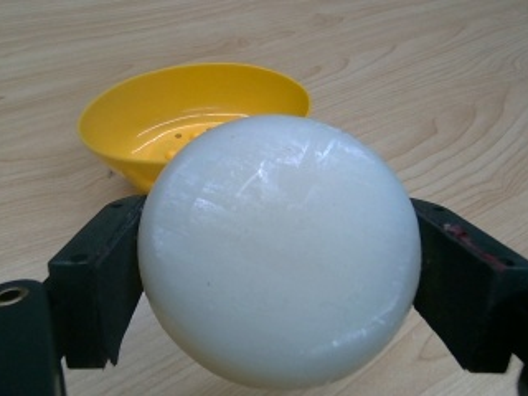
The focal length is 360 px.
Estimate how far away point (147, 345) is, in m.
0.174
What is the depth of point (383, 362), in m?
0.181
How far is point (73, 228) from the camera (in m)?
0.205
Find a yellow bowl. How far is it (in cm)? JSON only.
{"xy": [154, 111], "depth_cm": 21.5}
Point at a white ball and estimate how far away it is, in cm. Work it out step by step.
Position in the image: (281, 241)
Edge pixels: (139, 251), (419, 251)
Apparent size = 419 - 139 = 280 px
Physical size ≈ 6.2 cm
Depth = focal length × physical size / apparent size = 360 × 6.2 / 280 = 8.0 cm
